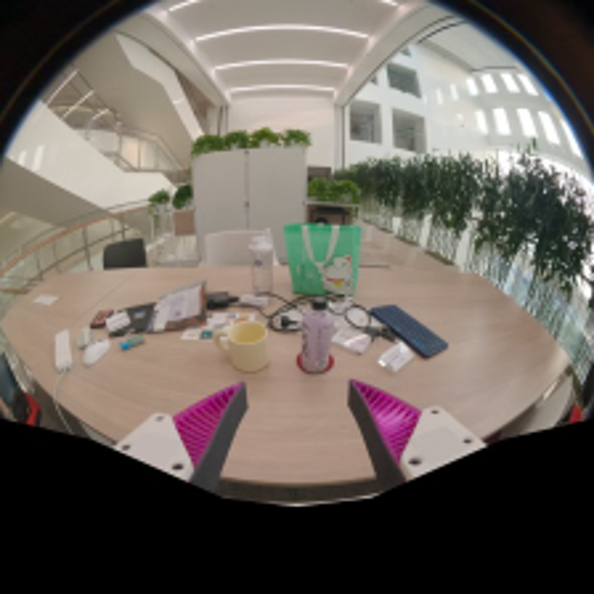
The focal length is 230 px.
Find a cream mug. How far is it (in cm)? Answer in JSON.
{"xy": [245, 346], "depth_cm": 47.1}
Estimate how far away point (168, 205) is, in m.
2.910
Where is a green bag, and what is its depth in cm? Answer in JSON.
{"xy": [322, 258], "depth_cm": 81.1}
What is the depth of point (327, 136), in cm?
568.6
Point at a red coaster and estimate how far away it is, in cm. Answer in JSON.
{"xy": [330, 367], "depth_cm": 52.9}
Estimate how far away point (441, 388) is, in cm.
43.9
